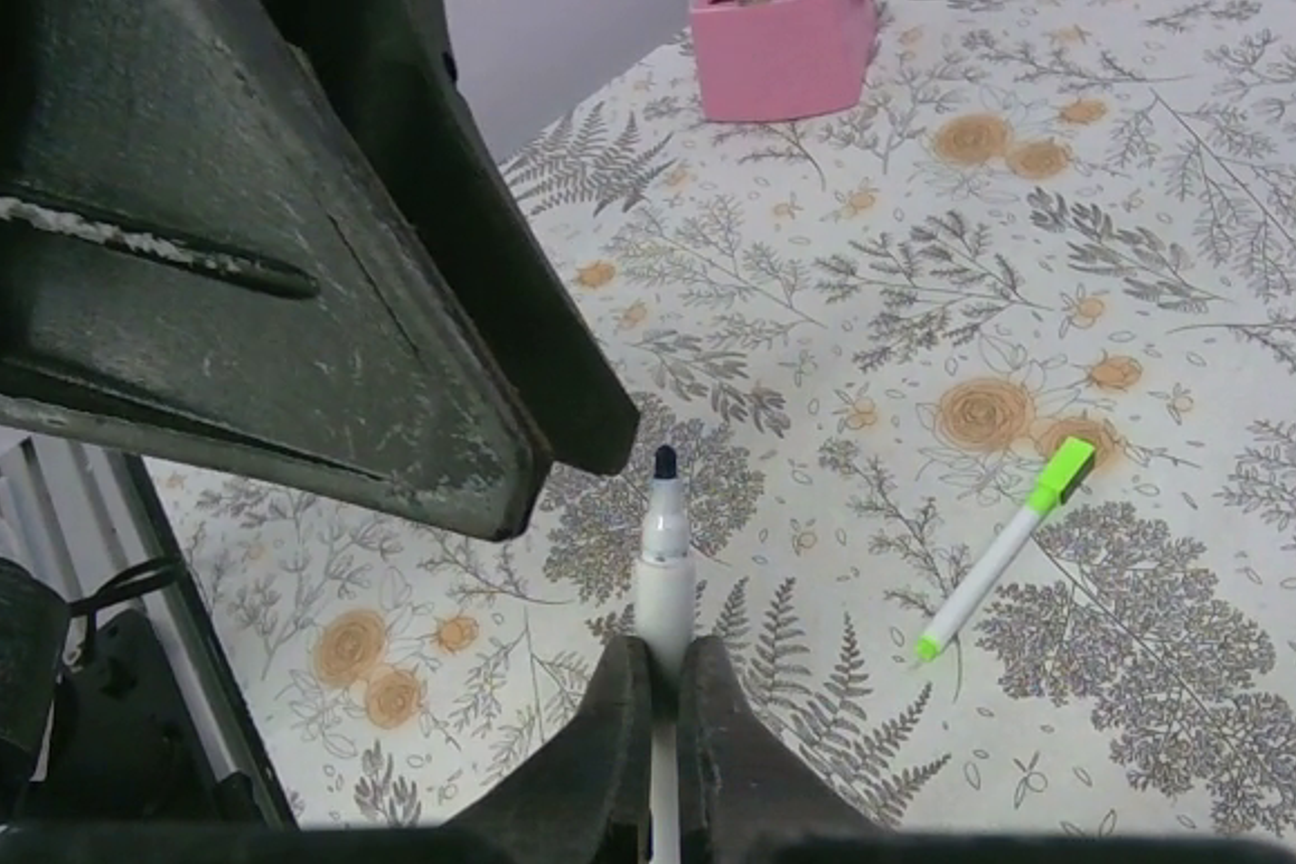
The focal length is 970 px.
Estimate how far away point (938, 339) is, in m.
0.440
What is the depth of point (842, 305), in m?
0.469
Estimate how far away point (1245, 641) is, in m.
0.330
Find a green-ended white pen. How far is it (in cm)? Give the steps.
Pixel: (1062, 473)
Edges: (922, 661), (1085, 444)
Apparent size = sqrt((1085 - 922)^2 + (661 - 444)^2) = 271 px
Physical size: about 10.7 cm
Depth = focal length * physical size / apparent size = 970 * 10.7 / 271 = 38.3 cm
